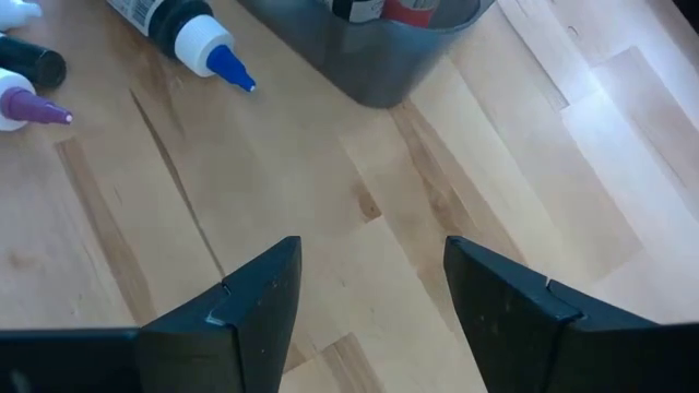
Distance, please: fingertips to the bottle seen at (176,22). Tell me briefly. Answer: 14.9cm in a straight line.
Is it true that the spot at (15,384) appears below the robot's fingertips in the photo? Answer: Yes.
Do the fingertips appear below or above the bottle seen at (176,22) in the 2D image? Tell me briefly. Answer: In the 2D image, the fingertips are below the bottle seen at (176,22).
